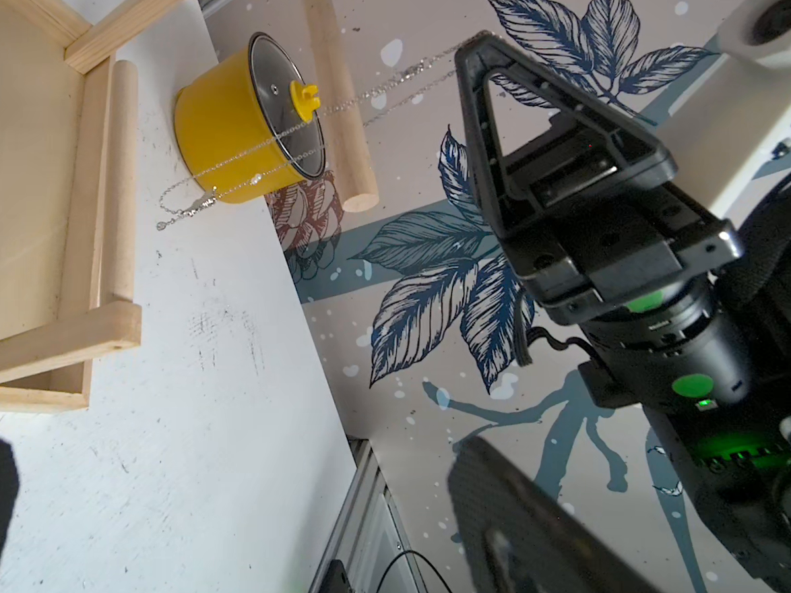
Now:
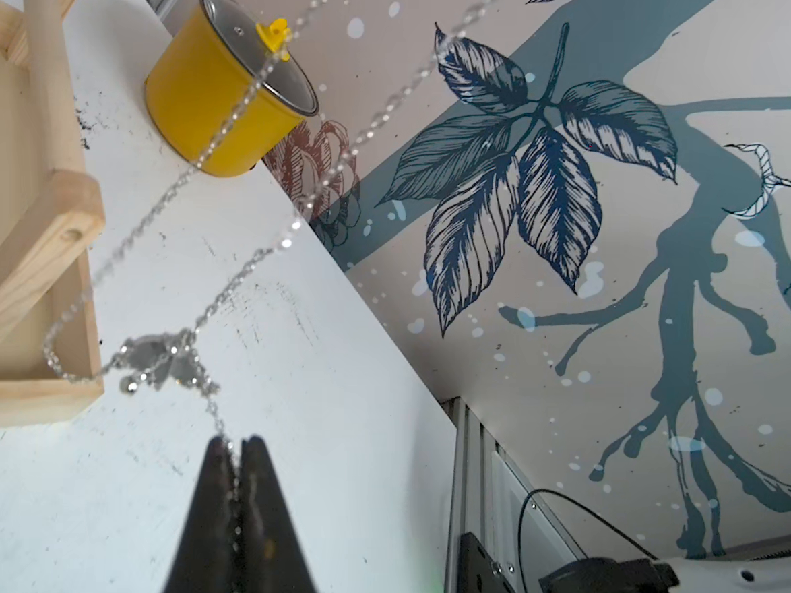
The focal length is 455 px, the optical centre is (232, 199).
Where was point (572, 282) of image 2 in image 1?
[488, 383]
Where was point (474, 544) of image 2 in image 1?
[340, 570]
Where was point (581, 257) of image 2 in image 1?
[503, 366]
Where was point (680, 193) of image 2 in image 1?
hidden
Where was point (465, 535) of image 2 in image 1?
[335, 561]
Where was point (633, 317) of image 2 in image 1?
[527, 427]
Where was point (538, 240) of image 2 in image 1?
[473, 339]
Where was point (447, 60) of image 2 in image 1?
[447, 161]
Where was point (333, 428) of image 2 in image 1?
[255, 452]
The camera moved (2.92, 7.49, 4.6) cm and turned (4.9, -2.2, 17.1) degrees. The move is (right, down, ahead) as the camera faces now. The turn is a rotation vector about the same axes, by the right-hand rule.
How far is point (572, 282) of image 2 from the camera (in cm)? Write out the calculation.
In image 1: (488, 383)
Lens distortion: small, but non-square pixels can throw off triangulation
Depth ≈ 53.5 cm
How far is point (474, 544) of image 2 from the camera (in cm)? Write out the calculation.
In image 1: (340, 570)
Lens distortion: small, but non-square pixels can throw off triangulation
Depth ≈ 43.2 cm
